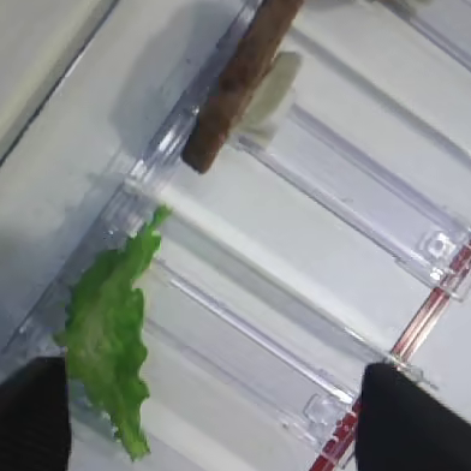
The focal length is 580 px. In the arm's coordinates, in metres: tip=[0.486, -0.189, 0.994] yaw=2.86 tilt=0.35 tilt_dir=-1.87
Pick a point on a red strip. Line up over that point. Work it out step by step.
Red strip: at (419, 327)
Spot straight below the gripper: (215, 307)
Gap right in the picture ≈ 0.113 m
Gap up in the picture ≈ -0.011 m
Picture right, in the arm's axes = (cos(yaw), sin(yaw)) = (cos(2.86), sin(2.86)) = (-0.961, 0.278)
Picture up, in the arm's axes = (-sin(yaw), cos(yaw)) = (-0.278, -0.961)
Move = gap right × picture right + gap up × picture up = 0.113 × (-0.961, 0.278) + (-0.011) × (-0.278, -0.961) = (-0.106, 0.042) m
New position = tip + move = (0.486, -0.189) + (-0.106, 0.042) = (0.380, -0.147) m
Length of the move = √((-0.106)² + 0.042²) = 0.114 m
Lined up to begin with (within 0.02 m)? 0.114 ≥ 0.02, so no
